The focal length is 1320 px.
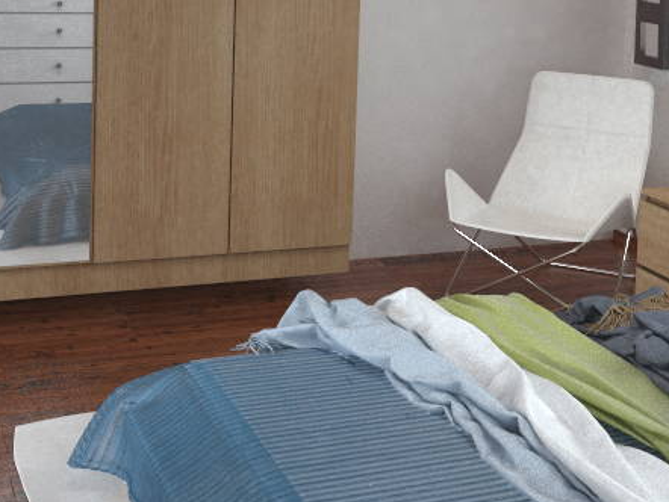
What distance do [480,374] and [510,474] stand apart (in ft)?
1.74

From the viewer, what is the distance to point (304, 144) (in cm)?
458

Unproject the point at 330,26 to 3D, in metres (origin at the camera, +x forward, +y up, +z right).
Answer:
(4.50, 0.76, -0.02)

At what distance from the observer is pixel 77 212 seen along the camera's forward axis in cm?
441

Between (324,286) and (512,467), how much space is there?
2365mm

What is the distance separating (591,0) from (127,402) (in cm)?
299

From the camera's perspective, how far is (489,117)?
17.8 ft

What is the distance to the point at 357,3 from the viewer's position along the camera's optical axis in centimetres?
451

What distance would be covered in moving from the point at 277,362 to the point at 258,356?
67mm

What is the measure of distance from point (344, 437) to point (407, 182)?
259 centimetres

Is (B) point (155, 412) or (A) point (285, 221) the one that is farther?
(A) point (285, 221)

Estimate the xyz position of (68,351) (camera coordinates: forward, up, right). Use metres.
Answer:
(4.33, -0.30, -0.81)

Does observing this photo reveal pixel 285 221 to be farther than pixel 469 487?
Yes

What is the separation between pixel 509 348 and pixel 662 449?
560 millimetres

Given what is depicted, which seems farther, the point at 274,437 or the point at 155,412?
the point at 155,412

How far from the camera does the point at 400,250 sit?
5.46 metres

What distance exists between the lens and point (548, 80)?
16.6 ft

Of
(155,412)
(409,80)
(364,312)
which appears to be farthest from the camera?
(409,80)

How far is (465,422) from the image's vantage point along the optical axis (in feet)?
9.48

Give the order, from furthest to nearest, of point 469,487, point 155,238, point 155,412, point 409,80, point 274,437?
point 409,80, point 155,238, point 155,412, point 274,437, point 469,487

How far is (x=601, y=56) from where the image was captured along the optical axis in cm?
554

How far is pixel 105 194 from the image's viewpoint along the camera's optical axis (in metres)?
4.41

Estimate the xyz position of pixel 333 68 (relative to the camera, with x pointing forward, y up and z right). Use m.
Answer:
(4.54, 0.62, -0.01)
